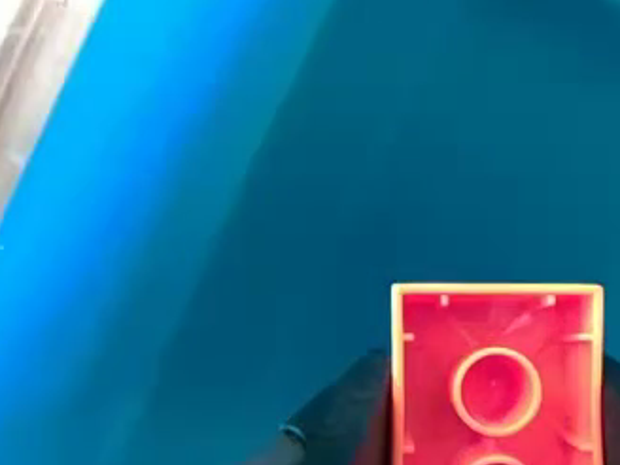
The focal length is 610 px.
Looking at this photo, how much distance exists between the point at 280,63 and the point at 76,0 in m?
0.05

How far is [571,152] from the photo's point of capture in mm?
143

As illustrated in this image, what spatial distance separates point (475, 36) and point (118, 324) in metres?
0.11

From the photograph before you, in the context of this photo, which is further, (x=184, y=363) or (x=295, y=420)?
(x=184, y=363)

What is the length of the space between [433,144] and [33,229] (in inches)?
3.77

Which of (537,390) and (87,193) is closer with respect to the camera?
(537,390)

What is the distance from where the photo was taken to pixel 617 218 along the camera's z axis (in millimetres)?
141

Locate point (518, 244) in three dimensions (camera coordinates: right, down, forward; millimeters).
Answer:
(51, 3, 144)

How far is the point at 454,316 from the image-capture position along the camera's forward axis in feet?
0.30

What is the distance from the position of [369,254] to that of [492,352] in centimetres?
6.7

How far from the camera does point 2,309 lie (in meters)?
0.16

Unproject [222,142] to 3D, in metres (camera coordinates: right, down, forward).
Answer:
(-0.020, -0.021, 0.152)

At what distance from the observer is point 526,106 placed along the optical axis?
14.4 centimetres

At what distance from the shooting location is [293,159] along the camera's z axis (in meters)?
0.15

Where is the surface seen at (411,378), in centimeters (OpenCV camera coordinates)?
(1.5, 2.2, 9.1)

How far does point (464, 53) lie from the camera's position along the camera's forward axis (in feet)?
0.48

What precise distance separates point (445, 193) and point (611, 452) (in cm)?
8.2

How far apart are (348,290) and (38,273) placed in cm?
7.3

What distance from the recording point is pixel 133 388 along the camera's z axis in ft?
0.51

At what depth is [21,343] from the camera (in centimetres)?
15.9

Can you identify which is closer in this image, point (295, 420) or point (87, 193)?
point (295, 420)
